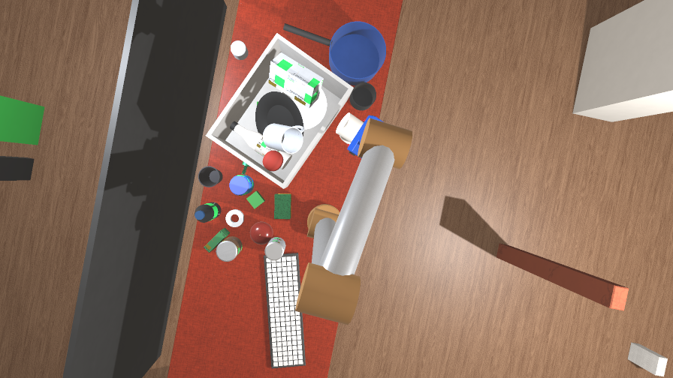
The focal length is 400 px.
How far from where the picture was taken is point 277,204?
149.9 centimetres

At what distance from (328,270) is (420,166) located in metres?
1.61

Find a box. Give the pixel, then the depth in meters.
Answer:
[216,240], 1.439 meters

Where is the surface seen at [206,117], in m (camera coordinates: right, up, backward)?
(-0.721, 0.399, -2.247)

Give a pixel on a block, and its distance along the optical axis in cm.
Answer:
(255, 199), 148.6 cm

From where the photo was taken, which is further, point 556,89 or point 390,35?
point 556,89

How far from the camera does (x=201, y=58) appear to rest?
197.3cm

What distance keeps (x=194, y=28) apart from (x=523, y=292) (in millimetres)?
2272

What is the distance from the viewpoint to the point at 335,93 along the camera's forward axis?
1.49 metres

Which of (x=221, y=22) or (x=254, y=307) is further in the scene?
(x=221, y=22)

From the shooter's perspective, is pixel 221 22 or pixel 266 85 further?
pixel 221 22

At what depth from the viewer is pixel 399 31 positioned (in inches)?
90.51

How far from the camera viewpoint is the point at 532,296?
2408 mm

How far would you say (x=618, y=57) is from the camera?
6.851 ft

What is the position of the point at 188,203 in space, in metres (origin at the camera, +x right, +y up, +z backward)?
(-0.819, -0.081, -2.244)

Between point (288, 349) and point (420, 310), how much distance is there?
1076 mm

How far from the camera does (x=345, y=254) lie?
2.773 feet

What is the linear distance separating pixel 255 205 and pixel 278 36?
595 millimetres

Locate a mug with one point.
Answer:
[288, 139]

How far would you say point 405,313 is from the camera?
2362 mm
